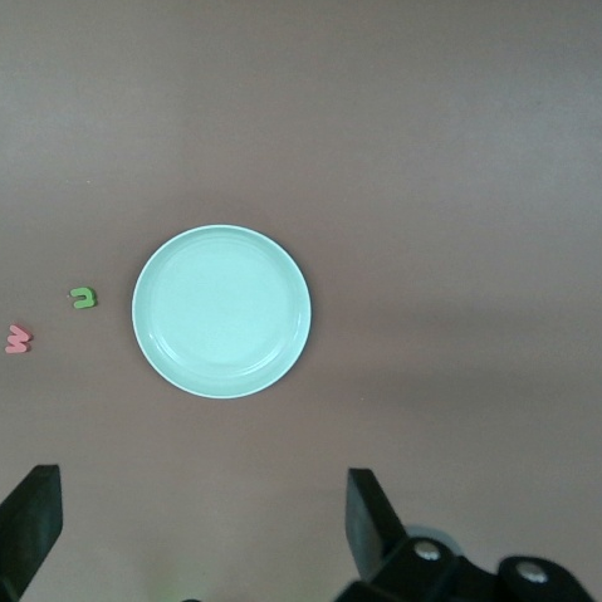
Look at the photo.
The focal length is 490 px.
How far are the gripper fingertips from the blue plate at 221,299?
397 mm
